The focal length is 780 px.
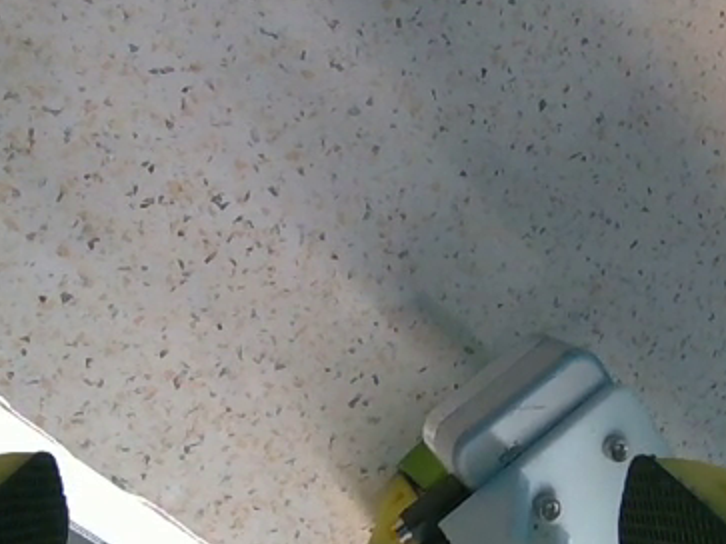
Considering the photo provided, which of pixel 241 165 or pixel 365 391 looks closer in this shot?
pixel 241 165

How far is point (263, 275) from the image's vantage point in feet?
0.82

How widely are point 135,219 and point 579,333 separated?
6.99 inches

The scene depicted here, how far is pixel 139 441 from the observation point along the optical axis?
0.804 feet

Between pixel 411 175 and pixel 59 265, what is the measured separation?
0.381 feet

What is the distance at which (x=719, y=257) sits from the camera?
33.4cm

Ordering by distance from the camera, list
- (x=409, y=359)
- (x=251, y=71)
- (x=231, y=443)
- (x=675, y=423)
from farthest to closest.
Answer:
(x=675, y=423) > (x=409, y=359) > (x=231, y=443) > (x=251, y=71)

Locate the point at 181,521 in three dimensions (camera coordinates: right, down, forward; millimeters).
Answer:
(-59, 81, 258)

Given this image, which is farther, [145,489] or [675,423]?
[675,423]

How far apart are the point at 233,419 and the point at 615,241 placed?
0.16 meters

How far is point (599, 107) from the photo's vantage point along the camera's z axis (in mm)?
289

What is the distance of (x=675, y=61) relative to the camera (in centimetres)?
30.0

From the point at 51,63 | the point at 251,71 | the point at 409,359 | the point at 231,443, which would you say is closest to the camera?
the point at 51,63

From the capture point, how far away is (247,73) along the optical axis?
23.1 centimetres

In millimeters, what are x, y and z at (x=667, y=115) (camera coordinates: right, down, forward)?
(119, -62, 304)

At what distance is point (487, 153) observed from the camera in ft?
0.90

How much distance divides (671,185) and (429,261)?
0.367ft

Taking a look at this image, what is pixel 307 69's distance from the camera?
23.9 cm

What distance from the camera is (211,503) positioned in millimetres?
261

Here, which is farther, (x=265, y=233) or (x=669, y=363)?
(x=669, y=363)

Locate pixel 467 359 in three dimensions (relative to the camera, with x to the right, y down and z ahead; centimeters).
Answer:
(3.8, 3.1, 29.1)

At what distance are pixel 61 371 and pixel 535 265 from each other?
6.67 inches

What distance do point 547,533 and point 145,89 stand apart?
158 millimetres
